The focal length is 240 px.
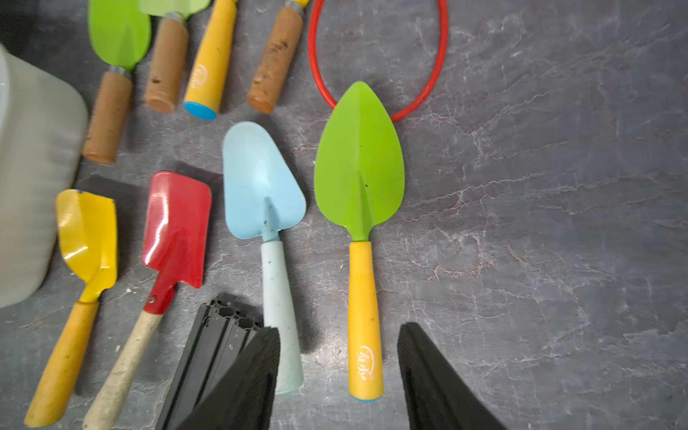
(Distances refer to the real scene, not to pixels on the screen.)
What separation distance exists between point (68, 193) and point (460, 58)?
37.1 centimetres

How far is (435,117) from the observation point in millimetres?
196

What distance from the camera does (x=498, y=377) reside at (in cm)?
18.2

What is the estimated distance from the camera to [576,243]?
176 mm

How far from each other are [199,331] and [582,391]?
0.30 metres

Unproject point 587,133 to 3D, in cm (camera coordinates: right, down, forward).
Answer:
(18.3, -5.1, 17.7)

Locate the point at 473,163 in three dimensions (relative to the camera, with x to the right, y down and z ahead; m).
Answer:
(0.106, -0.032, 0.190)

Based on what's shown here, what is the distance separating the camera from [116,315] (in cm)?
24.4

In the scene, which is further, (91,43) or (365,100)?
(91,43)

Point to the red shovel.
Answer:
(174, 227)

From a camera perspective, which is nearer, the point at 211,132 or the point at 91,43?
the point at 211,132

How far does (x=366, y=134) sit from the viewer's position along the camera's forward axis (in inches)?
7.52

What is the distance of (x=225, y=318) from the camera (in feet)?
0.66

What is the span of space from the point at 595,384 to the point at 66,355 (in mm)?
442

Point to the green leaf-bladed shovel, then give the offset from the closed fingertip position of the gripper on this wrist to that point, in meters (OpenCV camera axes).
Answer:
(359, 167), offset (0.016, -0.081, 0.100)

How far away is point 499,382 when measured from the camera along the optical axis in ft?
0.59

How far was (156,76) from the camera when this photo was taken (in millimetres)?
204

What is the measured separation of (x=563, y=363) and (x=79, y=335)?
418 mm

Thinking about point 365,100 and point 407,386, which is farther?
point 365,100
